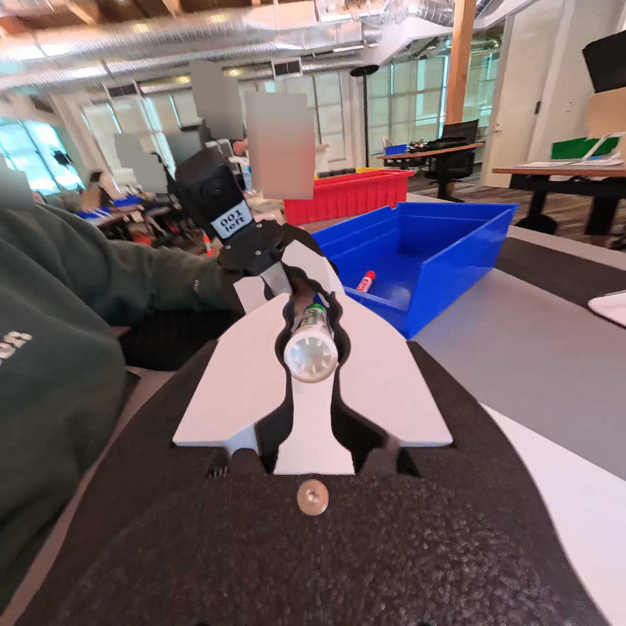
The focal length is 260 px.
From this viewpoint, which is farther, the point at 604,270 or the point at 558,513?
the point at 604,270

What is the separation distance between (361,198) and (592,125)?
5.787ft

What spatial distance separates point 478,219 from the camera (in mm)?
442

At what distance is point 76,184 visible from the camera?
4652 mm

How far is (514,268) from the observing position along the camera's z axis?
0.441 metres

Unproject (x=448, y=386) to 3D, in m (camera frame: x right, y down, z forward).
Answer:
(0.040, 0.021, 0.077)

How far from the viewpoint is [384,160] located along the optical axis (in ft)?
12.317

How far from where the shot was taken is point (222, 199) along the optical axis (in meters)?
0.235

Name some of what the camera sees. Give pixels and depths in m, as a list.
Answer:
- green-and-white marker (310, 352): 0.090 m
- red marker (365, 281): 0.432 m
- red bin (349, 196): 0.819 m

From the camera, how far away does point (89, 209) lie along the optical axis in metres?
2.938

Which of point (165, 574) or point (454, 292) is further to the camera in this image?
point (454, 292)

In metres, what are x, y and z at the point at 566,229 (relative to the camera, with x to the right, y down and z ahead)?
(2.500, -0.823, 2.593)

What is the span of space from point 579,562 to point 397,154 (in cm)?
390.4

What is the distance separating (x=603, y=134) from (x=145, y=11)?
570.6 cm

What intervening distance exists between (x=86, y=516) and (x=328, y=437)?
0.194m

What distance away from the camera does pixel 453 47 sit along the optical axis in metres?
3.401

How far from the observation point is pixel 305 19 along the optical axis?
4085 millimetres

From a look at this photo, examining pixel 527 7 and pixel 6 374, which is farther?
pixel 527 7
